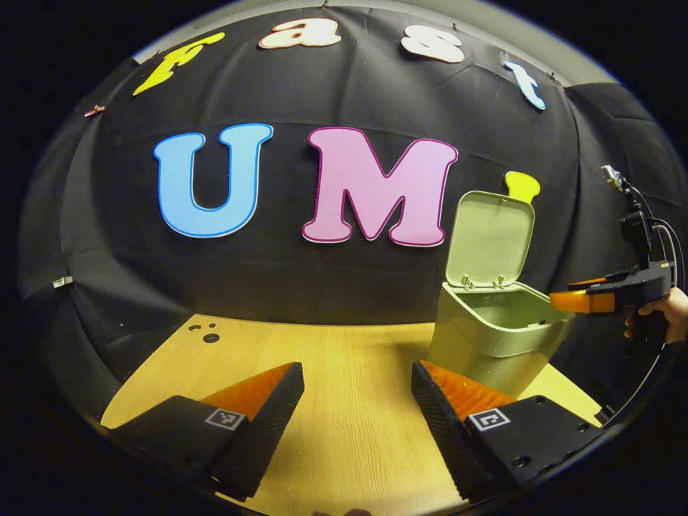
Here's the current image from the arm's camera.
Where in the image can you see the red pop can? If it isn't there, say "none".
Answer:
none
The table at x=338, y=358 is how far from the camera? Write numbers in words. If it isn't there, say "none".
Answer:
fifty-two centimetres
Less than 20 centimetres from the camera: is that where the surface at x=270, y=151 is?
Answer:
no
Can the camera see the bin right now?
Answer:
yes
